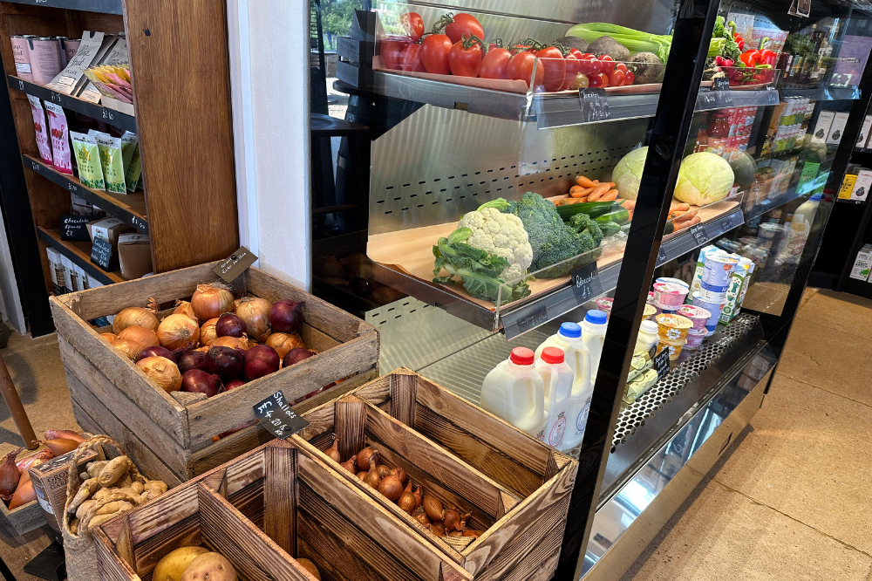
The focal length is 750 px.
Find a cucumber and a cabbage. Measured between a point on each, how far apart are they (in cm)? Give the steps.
Cucumber: pixel (585, 208), depth ~ 178.1 cm
Cabbage: pixel (703, 179), depth ~ 186.0 cm
Gap in the image plane ~ 31.7 cm
Depth gap = 186.0 - 178.1 = 7.9 cm
Distance = sqrt(gap in the image plane**2 + depth gap**2) = sqrt(31.7**2 + 7.9**2) = 32.7 cm
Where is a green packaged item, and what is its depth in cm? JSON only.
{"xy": [112, 161], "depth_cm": 221.0}
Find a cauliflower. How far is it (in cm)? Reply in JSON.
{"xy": [500, 237], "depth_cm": 155.3}
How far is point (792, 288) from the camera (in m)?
2.497
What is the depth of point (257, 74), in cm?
178.0
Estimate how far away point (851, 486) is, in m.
2.377
